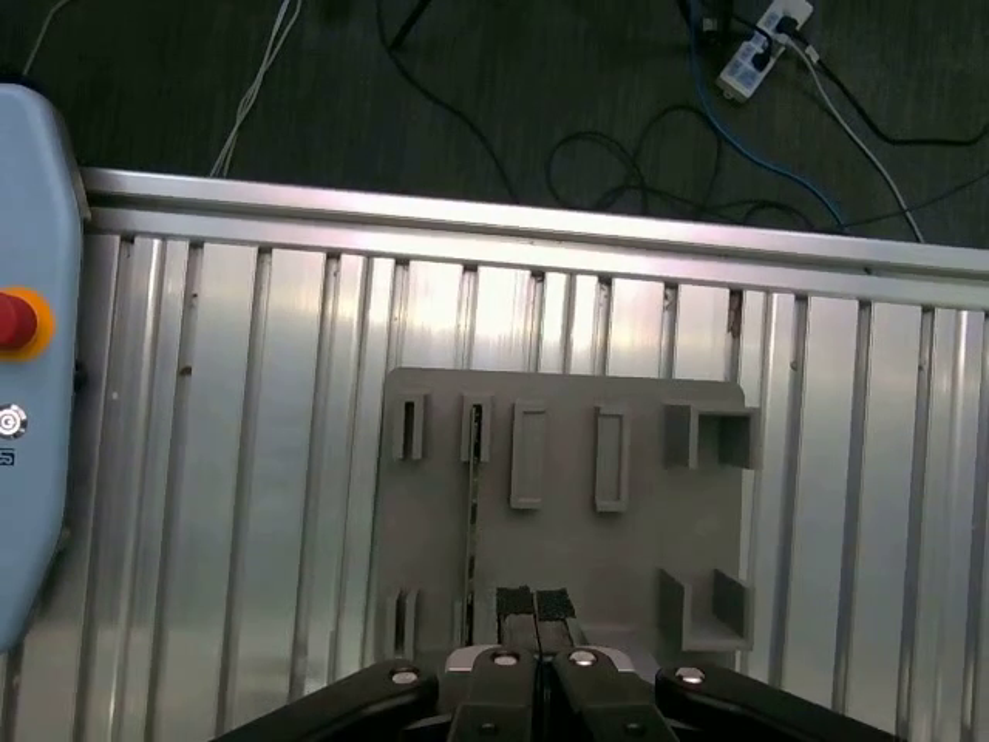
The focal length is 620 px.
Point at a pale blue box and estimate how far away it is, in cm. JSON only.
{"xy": [33, 231], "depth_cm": 30.7}
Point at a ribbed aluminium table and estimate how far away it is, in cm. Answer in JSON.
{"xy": [234, 510], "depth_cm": 35.0}
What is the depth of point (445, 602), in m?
0.344
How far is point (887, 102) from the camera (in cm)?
123.9
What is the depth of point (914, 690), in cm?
35.9
